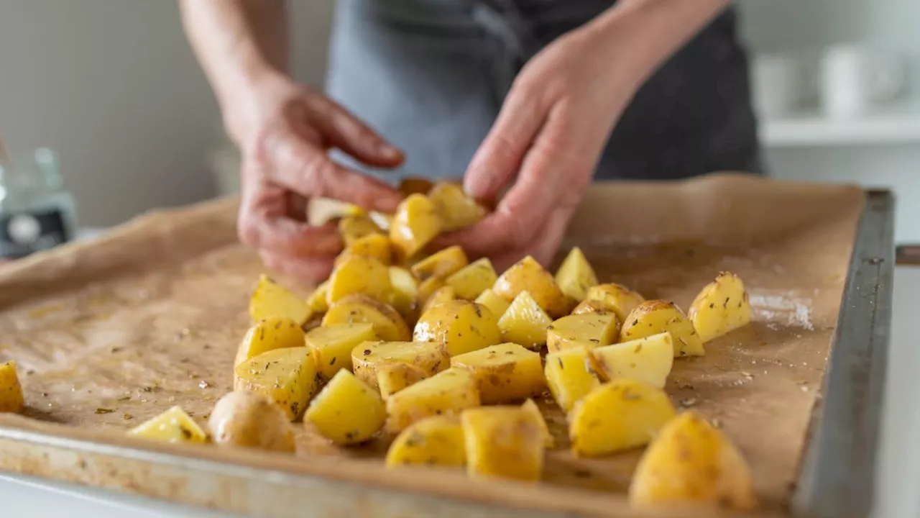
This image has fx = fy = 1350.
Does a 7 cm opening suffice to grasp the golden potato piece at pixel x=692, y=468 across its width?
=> yep
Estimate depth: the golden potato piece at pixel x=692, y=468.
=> 40.8 cm
